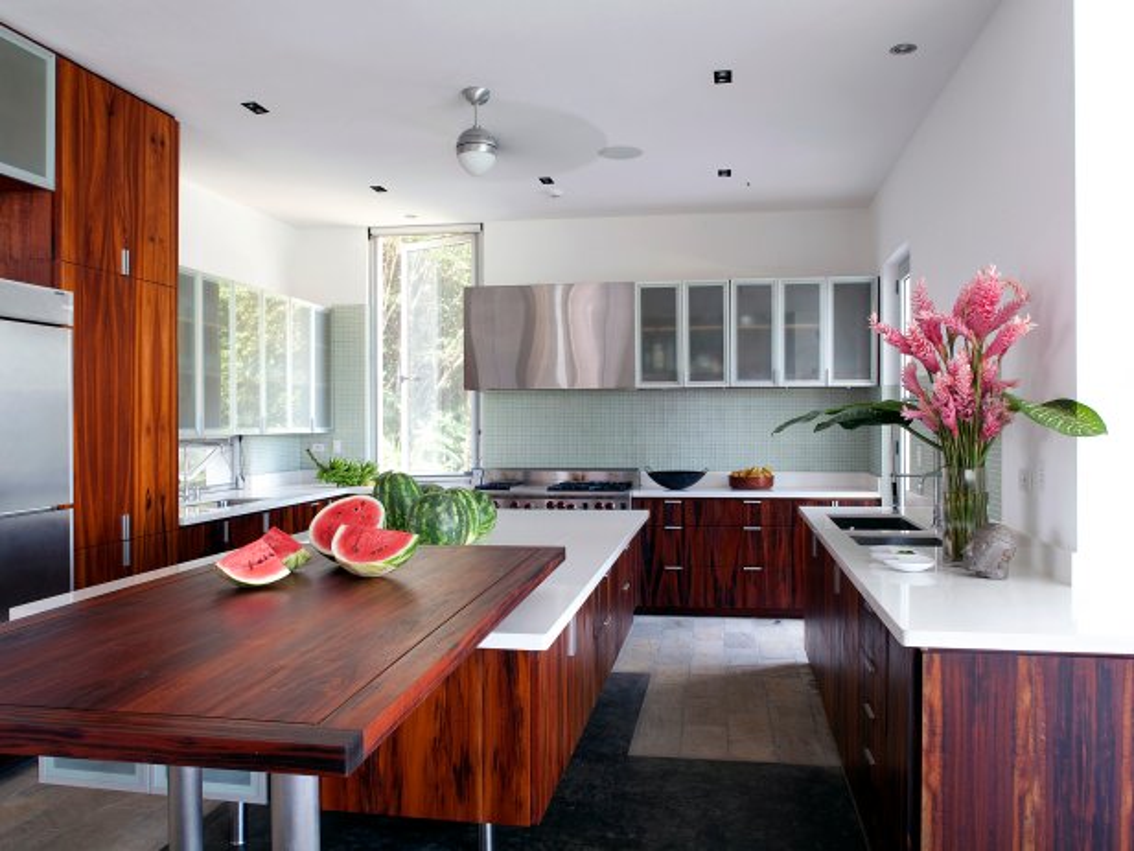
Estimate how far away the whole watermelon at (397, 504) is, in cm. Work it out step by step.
Opposite edges: (397, 471), (397, 530)
Actual size: about 18.3 cm
Size in the image = 530 - 471 = 59 px
Focal length: about 890 px
Depth = focal length * actual size / size in the image = 890 * 18.3 / 59 = 276.1 cm
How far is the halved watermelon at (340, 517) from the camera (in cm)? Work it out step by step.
Opposite edges: (310, 544), (381, 503)
Actual size: about 21.4 cm
Size in the image = sqrt((381 - 310)^2 + (544 - 503)^2) = 82 px
Depth = focal length * actual size / size in the image = 890 * 21.4 / 82 = 232.3 cm
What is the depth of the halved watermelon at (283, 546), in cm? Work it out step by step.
Opposite edges: (270, 528), (303, 565)
Actual size: about 11.5 cm
Size in the image = sqrt((303 - 270)^2 + (565 - 528)^2) = 50 px
Depth = focal length * actual size / size in the image = 890 * 11.5 / 50 = 204.7 cm
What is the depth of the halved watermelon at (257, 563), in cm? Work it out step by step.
Opposite edges: (223, 576), (275, 552)
Actual size: about 12.2 cm
Size in the image = sqrt((275 - 223)^2 + (576 - 552)^2) = 57 px
Depth = focal length * actual size / size in the image = 890 * 12.2 / 57 = 190.5 cm
